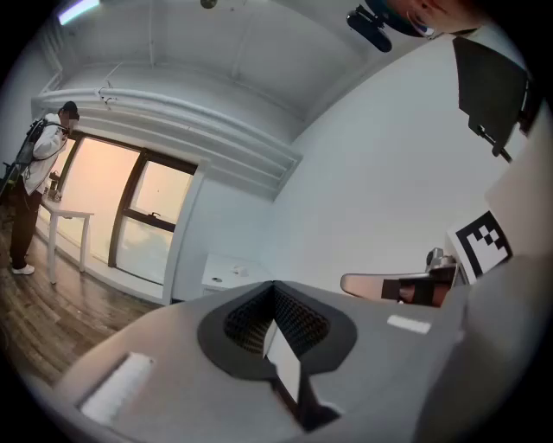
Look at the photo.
farther object (the point at (189, 176) | the point at (330, 206)) = point at (189, 176)
the point at (289, 187) z-depth (cm) = 146
range to the point at (320, 286) (cm) = 71
the point at (368, 145) camera depth (cm) = 66
the point at (200, 275) distance to camera (cm) = 132
the point at (204, 214) distance from lens (cm) = 138
estimated 3D distance, the point at (320, 286) to the point at (200, 275) (cm) = 132
